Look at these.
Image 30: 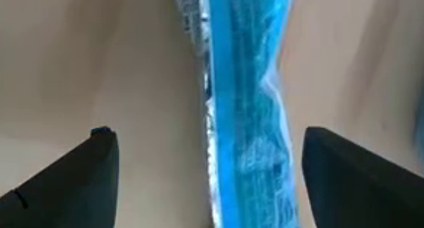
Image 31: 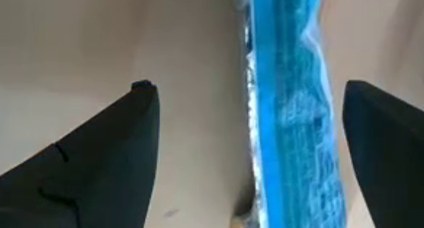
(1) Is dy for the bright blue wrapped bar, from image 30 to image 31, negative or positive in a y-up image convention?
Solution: positive
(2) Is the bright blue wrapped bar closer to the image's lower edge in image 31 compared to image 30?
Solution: no
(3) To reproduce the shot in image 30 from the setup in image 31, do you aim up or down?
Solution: up
